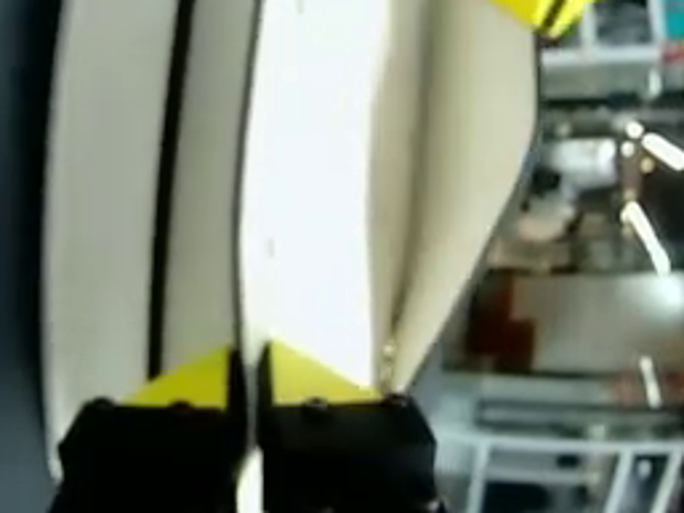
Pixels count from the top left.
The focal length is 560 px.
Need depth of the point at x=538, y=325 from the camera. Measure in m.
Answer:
4.589
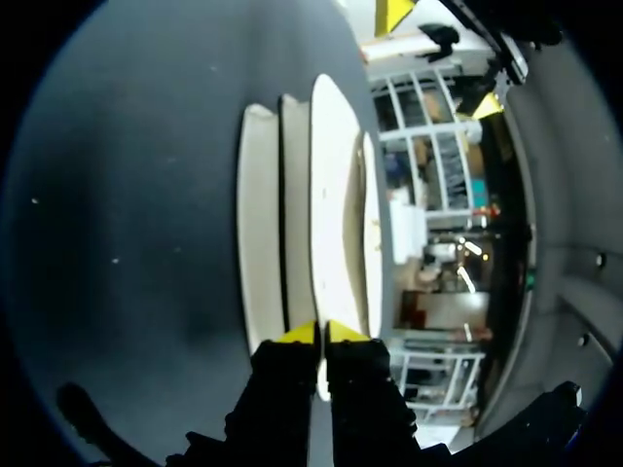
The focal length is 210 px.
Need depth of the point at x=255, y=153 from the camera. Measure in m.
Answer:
0.123
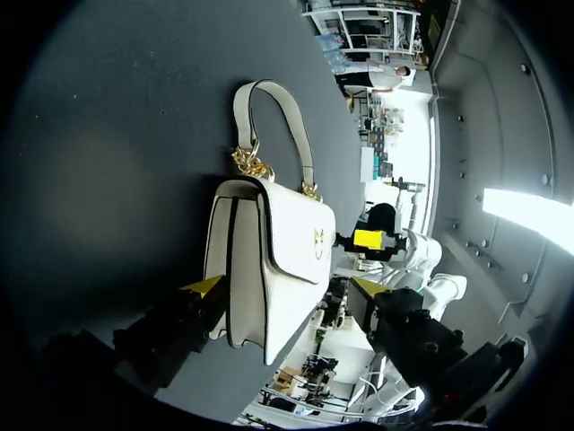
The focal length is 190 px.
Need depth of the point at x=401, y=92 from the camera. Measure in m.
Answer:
3.903
